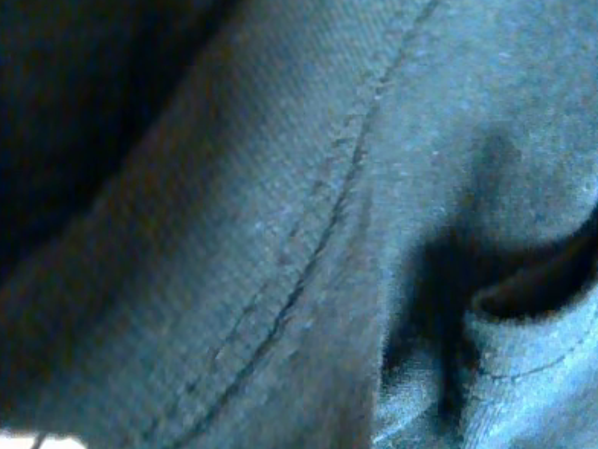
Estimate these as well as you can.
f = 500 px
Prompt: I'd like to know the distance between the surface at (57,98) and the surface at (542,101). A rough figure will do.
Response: 10 cm

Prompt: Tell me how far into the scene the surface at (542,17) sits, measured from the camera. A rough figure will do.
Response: 10 cm

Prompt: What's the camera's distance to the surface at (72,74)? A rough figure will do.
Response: 7 cm

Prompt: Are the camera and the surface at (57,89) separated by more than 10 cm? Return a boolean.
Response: false

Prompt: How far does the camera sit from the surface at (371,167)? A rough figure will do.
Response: 9 cm

